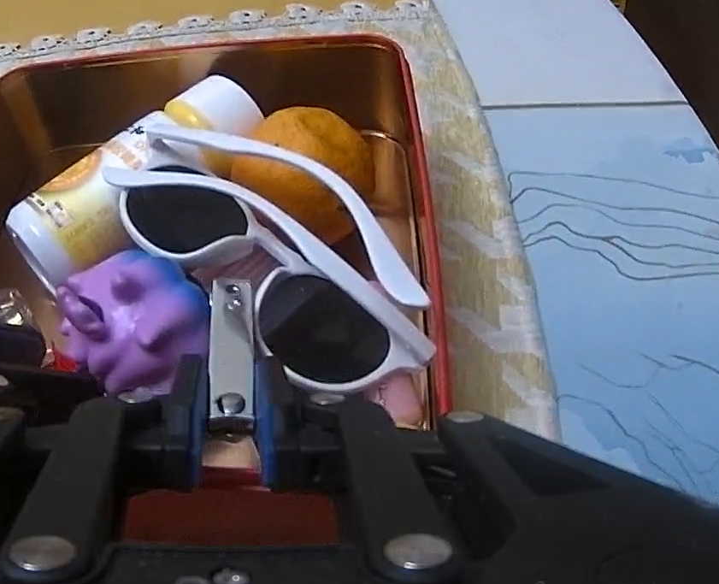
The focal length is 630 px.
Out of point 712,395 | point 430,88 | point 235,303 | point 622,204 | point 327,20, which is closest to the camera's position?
point 235,303

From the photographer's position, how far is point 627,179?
0.285 m

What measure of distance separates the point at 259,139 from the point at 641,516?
183 millimetres

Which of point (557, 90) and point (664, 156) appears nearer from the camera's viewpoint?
point (664, 156)

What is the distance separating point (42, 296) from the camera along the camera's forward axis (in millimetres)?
240

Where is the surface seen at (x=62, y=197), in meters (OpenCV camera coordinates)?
(-0.104, -0.033, 0.206)

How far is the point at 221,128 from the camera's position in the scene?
0.234 m

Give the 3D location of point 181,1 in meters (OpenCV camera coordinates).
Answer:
(-0.116, -0.198, 0.390)

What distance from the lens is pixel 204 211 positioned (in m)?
0.207

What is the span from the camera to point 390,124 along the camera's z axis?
0.269m

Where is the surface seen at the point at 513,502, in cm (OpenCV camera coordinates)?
(1.9, 2.5, 7.1)

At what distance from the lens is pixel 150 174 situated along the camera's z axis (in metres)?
0.202

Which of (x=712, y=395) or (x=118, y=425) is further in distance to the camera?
(x=712, y=395)

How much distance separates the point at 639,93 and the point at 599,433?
0.679ft

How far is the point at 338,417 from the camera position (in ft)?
0.326

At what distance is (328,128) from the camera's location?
0.713ft

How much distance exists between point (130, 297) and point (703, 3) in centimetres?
229.3

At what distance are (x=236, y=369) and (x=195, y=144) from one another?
112 mm

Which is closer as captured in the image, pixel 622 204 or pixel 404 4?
pixel 622 204

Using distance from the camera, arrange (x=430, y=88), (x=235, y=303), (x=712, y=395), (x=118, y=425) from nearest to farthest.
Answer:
(x=118, y=425), (x=235, y=303), (x=712, y=395), (x=430, y=88)

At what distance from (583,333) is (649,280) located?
0.142 ft

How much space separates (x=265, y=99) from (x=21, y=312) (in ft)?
0.451

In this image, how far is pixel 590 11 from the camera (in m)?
0.378
